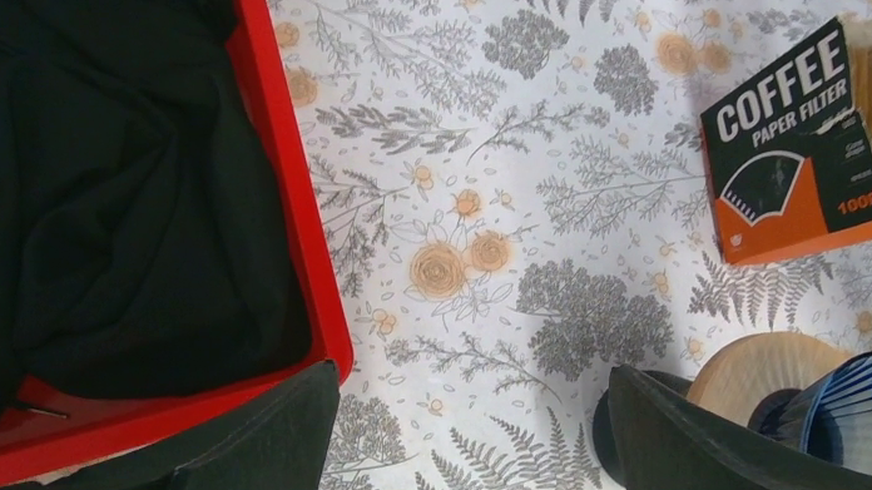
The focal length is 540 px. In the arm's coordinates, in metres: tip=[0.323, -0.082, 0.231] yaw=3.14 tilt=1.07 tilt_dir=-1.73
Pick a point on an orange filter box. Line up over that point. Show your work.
Orange filter box: at (825, 182)
Spot straight below the gripper: (390, 388)
Gap right in the picture ~ 0.271 m
Gap up in the picture ~ 0.134 m
Picture right, in the arm's axes = (cos(yaw), sin(yaw)) = (cos(3.14), sin(3.14)) = (-1.000, 0.002)
Picture up, in the arm's axes = (-sin(yaw), cos(yaw)) = (-0.002, -1.000)
Move = gap right * picture right + gap up * picture up = 0.271 * (-1.000, 0.002) + 0.134 * (-0.002, -1.000) = (-0.271, -0.133) m
Goal = tip + move = (0.323, -0.082) + (-0.271, -0.133) = (0.052, -0.215) m
Length of the move = sqrt((-0.271)**2 + (-0.133)**2) = 0.302 m
Lined up already (within 0.02 m)? 0.302 >= 0.02, so no
